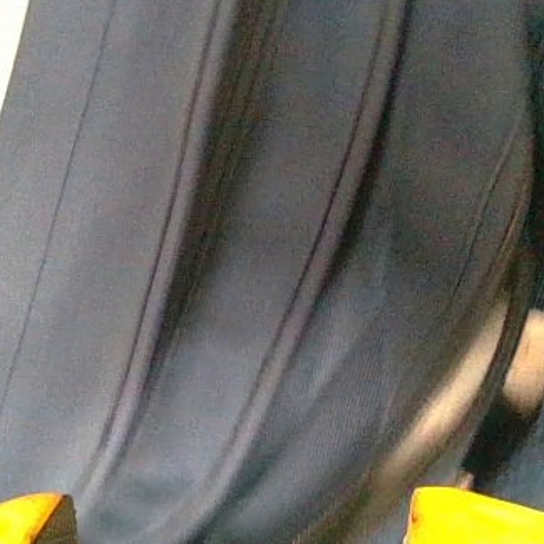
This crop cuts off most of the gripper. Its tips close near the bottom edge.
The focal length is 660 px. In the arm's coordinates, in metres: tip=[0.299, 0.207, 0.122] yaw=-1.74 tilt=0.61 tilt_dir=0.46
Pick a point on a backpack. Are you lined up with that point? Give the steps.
Backpack: at (158, 196)
Where the gripper would land if lowered straight down: (326, 447)
Gap right in the picture ~ -0.034 m
Gap up in the picture ~ 0.055 m
Picture right, in the arm's axes = (cos(yaw), sin(yaw)) = (cos(-1.74), sin(-1.74)) = (-0.168, -0.986)
Picture up, in the arm's axes = (-sin(yaw), cos(yaw)) = (0.986, -0.168)
Move = gap right * picture right + gap up * picture up = -0.034 * (-0.168, -0.986) + 0.055 * (0.986, -0.168) = (0.060, 0.024) m
New position = tip + move = (0.299, 0.207) + (0.060, 0.024) = (0.359, 0.231) m
Length of the move = sqrt(0.060**2 + 0.024**2) = 0.065 m
Lined up (within 0.02 m)? 0.065 >= 0.02, so no
